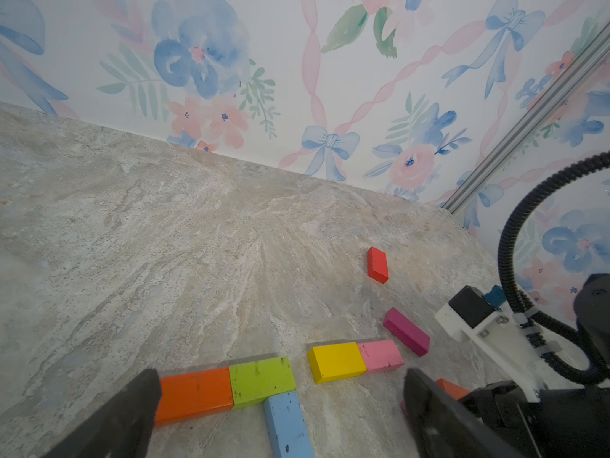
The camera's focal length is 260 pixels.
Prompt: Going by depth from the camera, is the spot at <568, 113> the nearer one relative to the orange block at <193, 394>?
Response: No

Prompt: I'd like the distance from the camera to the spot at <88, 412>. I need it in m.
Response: 0.166 m

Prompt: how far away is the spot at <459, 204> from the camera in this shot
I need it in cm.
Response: 79.7 cm

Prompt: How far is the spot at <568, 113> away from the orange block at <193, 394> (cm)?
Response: 89.9 cm

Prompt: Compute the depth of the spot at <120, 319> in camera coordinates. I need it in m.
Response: 0.214 m

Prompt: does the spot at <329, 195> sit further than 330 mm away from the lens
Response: Yes

